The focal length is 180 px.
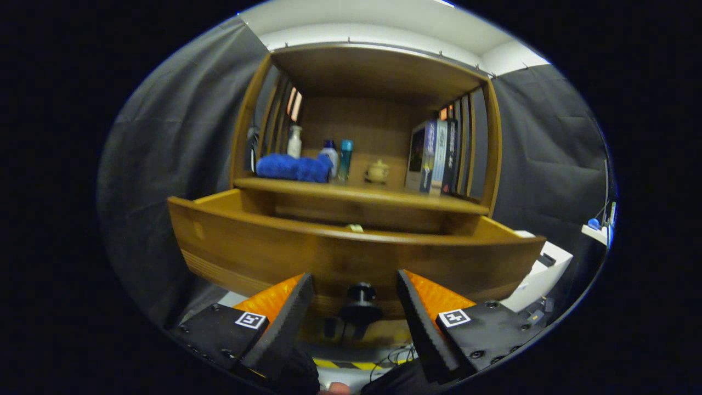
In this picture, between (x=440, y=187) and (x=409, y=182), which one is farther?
(x=409, y=182)

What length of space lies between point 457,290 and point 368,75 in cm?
59.3

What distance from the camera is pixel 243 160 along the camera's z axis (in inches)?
12.42

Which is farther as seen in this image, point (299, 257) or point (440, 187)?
point (440, 187)

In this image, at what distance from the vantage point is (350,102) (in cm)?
60.2

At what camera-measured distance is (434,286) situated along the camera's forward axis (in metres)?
0.108

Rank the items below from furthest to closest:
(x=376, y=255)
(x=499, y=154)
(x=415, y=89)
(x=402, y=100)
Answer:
1. (x=402, y=100)
2. (x=415, y=89)
3. (x=499, y=154)
4. (x=376, y=255)

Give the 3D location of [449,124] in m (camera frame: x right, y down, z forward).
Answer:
(0.282, -0.258, 0.432)

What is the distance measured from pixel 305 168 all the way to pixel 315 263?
0.964ft

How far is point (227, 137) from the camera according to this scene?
72.5cm

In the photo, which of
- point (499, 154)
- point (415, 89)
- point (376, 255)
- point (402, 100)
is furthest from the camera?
point (402, 100)

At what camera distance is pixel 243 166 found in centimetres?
32.0

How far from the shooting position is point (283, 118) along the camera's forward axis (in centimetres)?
47.7

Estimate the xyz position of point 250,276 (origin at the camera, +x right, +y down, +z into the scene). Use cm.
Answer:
(-11.6, 9.8, 15.0)

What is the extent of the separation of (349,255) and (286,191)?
21.6 centimetres

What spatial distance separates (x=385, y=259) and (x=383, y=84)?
569 mm

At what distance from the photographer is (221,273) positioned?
0.491 feet

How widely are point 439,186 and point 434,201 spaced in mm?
164

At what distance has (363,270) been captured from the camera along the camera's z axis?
0.472 feet

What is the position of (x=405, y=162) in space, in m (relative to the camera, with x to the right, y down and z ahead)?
(0.190, -0.161, 0.644)

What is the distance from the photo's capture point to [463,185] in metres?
0.436

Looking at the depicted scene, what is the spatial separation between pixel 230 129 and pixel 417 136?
0.954 metres

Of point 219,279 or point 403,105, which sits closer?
point 219,279
